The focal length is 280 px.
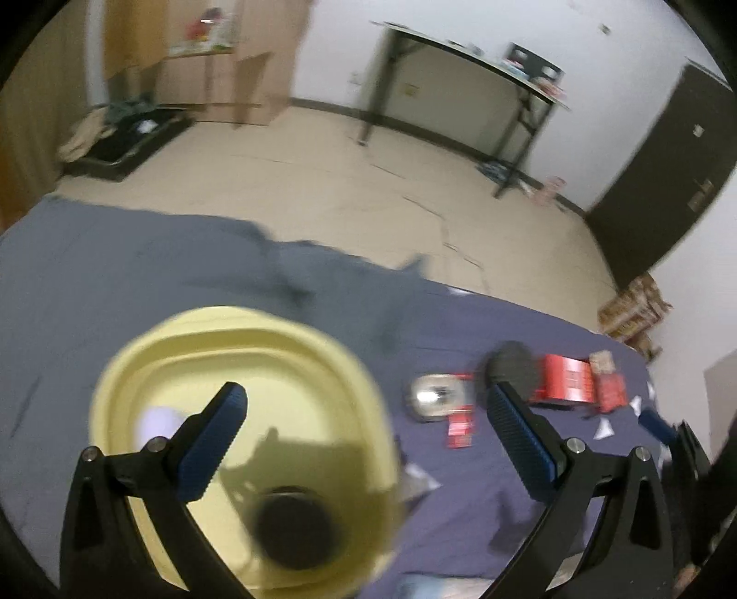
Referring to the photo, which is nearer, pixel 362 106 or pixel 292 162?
pixel 292 162

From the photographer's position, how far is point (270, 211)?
889 mm

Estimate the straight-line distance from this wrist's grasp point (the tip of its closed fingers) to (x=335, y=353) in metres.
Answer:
0.081

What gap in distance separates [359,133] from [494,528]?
1.637m

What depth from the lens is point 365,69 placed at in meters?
1.189

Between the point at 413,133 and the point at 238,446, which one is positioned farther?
the point at 413,133

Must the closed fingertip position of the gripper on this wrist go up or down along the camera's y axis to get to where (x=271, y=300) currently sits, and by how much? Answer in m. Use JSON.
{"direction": "up", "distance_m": 0.041}

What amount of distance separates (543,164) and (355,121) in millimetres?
1281

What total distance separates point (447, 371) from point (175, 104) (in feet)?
5.872

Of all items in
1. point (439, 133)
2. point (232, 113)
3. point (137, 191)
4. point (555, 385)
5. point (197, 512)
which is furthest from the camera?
point (439, 133)

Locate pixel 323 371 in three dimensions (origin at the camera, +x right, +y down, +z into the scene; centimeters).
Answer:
(-3.0, 4.7, 20.6)

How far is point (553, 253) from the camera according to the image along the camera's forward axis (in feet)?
4.124

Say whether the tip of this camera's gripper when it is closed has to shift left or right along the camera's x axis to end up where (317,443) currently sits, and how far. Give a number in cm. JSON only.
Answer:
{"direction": "left", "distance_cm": 3.5}

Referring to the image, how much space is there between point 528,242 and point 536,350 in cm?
116.6

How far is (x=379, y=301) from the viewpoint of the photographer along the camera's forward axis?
0.844 feet

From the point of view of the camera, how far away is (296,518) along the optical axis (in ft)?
0.553

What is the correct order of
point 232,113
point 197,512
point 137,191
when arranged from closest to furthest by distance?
point 197,512 < point 137,191 < point 232,113

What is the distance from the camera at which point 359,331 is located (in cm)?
24.6

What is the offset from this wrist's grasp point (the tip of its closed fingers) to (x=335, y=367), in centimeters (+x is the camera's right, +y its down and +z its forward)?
(-2.0, 0.8, 7.2)

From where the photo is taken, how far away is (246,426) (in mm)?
194

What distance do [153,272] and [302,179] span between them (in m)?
0.910

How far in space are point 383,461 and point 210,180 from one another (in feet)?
3.677

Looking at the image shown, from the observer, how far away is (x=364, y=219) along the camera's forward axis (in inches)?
38.29

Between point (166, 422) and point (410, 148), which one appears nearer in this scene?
point (166, 422)

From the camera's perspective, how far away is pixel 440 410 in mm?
216

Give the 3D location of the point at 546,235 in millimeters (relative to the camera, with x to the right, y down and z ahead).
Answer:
(1031, -407, 1326)

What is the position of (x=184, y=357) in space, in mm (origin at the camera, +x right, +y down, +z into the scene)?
(-138, 38, 185)
